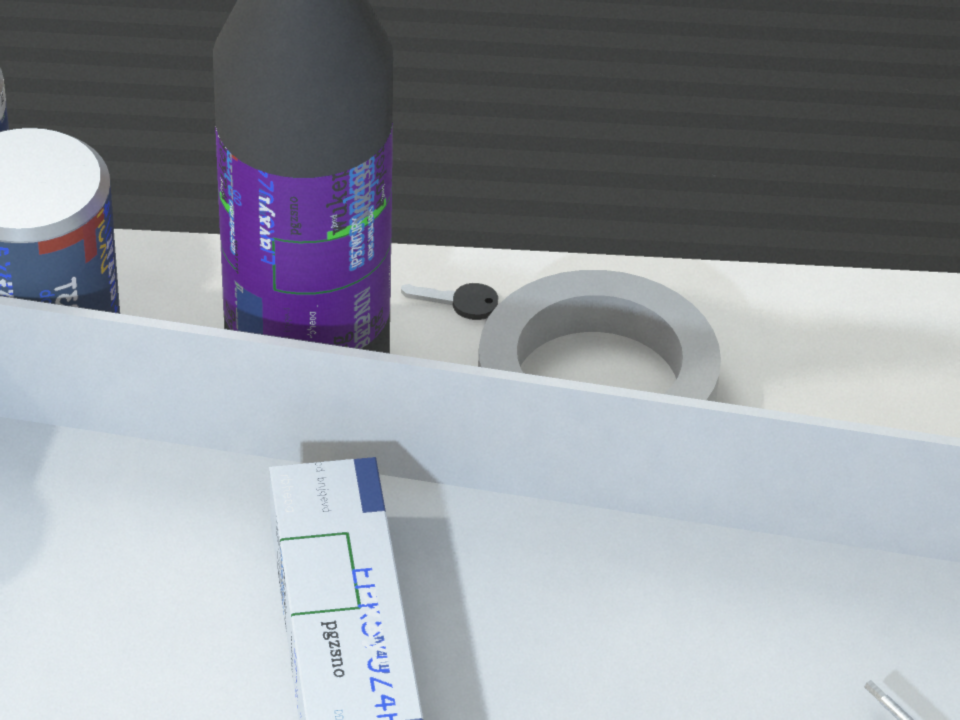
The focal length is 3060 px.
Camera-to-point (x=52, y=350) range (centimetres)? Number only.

135

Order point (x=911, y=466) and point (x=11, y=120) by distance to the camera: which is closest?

point (x=911, y=466)

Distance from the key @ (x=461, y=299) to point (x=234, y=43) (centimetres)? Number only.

23

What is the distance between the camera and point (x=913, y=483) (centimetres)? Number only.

131

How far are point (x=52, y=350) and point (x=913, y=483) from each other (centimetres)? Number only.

38

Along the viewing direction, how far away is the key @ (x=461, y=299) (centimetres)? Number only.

145

